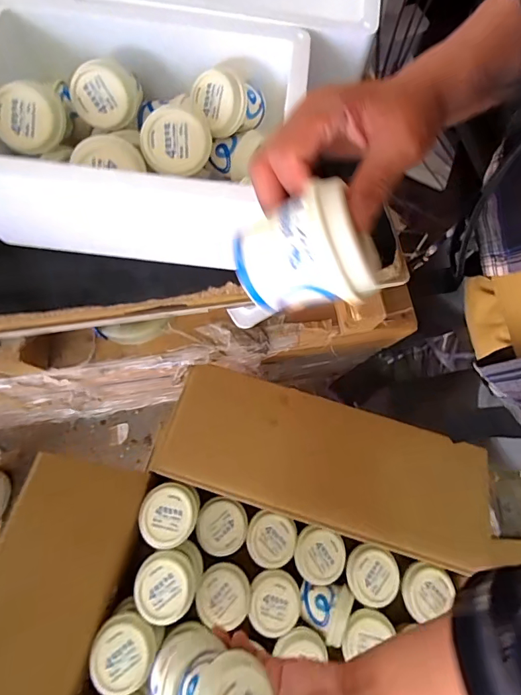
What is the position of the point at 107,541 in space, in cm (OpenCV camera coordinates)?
(-18.2, 21.1, 55.9)

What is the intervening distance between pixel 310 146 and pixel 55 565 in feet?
1.701

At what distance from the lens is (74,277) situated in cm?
48.7

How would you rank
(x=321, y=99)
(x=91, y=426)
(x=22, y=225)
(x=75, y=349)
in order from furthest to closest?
(x=91, y=426) → (x=75, y=349) → (x=22, y=225) → (x=321, y=99)

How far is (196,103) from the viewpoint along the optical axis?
0.406m

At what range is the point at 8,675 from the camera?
19.24 inches

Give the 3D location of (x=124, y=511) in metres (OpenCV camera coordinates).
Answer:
(-0.167, 0.182, 0.569)

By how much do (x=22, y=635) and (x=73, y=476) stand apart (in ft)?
0.490

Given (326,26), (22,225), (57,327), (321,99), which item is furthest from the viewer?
(57,327)

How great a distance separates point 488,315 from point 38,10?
21.34 inches

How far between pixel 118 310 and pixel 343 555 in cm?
45.8

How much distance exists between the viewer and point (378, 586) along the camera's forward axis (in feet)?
2.122

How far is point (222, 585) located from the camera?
63.4cm

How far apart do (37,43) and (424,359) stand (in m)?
1.259

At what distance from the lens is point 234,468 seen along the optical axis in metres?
0.597

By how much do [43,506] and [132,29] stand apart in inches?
20.28

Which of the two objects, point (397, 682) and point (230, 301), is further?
point (230, 301)

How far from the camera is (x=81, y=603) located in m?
0.546

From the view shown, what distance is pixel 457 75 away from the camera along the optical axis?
24.0 centimetres

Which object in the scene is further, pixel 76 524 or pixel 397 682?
pixel 76 524

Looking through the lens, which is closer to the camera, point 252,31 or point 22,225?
point 252,31

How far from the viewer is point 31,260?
477 mm

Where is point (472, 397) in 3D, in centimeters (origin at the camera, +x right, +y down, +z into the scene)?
(32.6, 5.9, 67.0)
